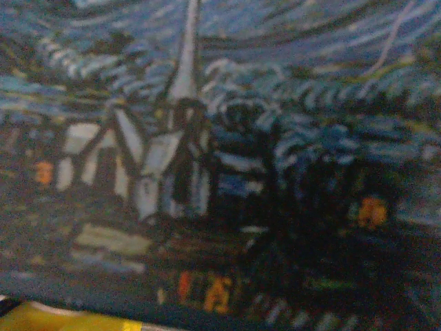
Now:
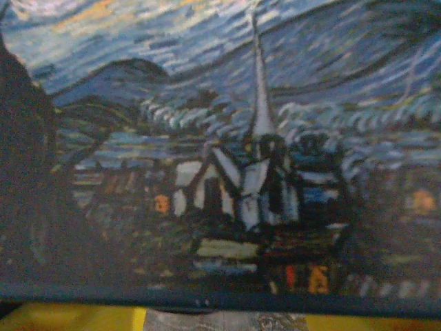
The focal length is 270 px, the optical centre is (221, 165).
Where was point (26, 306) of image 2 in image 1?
on the gripper
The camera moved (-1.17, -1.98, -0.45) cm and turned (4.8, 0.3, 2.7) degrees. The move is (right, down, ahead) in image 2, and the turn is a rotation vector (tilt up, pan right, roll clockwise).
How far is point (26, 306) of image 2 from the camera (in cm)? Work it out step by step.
In image 1: it moves with the camera, so can't triangulate
Depth by eye ≈ 6.2 cm
